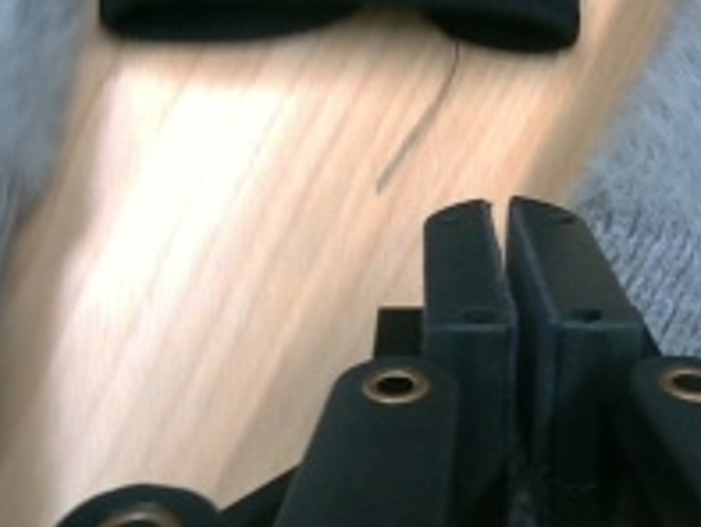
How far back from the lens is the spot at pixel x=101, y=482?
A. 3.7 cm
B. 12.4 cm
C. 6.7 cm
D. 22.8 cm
B. 12.4 cm
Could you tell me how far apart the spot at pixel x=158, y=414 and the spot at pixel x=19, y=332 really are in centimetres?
2.7 cm.
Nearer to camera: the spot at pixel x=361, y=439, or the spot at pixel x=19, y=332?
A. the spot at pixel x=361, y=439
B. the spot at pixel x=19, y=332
A. the spot at pixel x=361, y=439
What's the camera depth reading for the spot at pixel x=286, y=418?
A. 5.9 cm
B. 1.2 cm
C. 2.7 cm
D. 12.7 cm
D. 12.7 cm
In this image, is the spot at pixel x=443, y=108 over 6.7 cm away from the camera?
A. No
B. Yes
B. Yes
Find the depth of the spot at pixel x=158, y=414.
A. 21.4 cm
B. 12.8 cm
B. 12.8 cm
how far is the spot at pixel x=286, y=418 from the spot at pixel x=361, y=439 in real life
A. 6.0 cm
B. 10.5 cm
A. 6.0 cm
